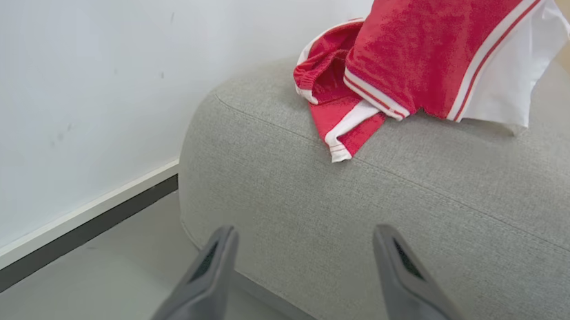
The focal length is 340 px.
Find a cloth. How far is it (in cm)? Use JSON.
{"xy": [454, 45], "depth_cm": 30.0}
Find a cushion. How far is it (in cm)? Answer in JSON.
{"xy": [513, 208], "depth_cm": 30.4}
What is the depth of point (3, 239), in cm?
47.5
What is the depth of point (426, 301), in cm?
7.4
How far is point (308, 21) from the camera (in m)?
0.92
